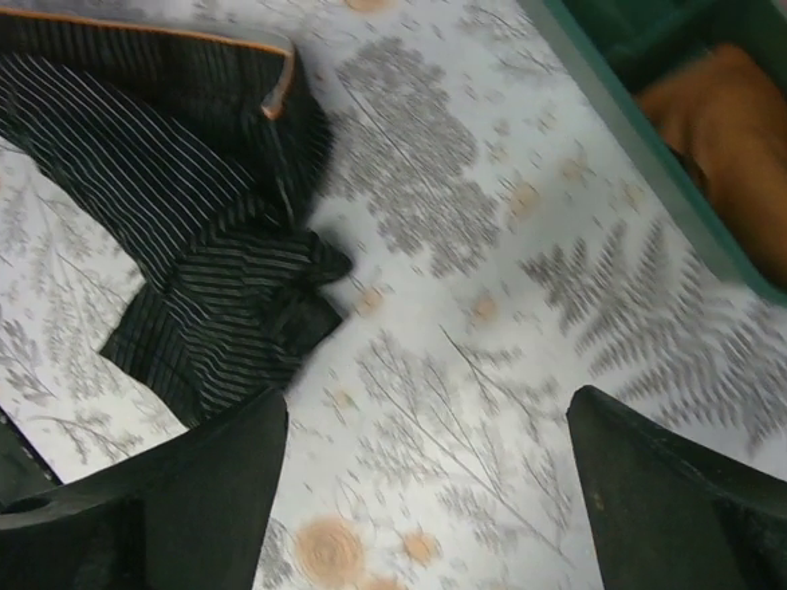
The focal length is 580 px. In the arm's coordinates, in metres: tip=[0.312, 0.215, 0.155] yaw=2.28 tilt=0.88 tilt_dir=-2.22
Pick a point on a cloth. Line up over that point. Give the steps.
Cloth: at (146, 113)
Where the gripper would land: (502, 356)
Offset right in the image ≈ -0.183 m
Offset up in the image ≈ 0.128 m
Image right, in the arm's axes = (cos(yaw), sin(yaw)) = (cos(2.28), sin(2.28)) = (-0.651, 0.759)
Image up, in the arm's axes = (-sin(yaw), cos(yaw)) = (-0.759, -0.651)
Move = offset right × image right + offset up × image up = -0.183 × (-0.651, 0.759) + 0.128 × (-0.759, -0.651) = (0.022, -0.222) m
Goal = tip + move = (0.312, 0.215) + (0.022, -0.222) = (0.334, -0.007) m
Length of the move = √(0.022² + (-0.222)²) = 0.223 m
Lined up before moving (within 0.02 m)? 0.223 ≥ 0.02, so no
